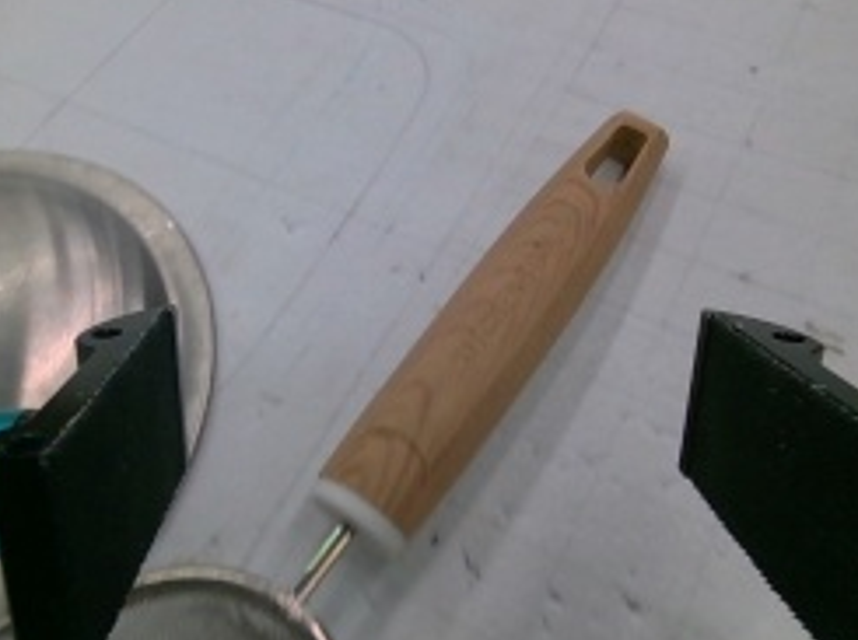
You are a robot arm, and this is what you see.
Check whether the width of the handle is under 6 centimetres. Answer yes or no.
Yes
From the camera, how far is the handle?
~15.6 centimetres
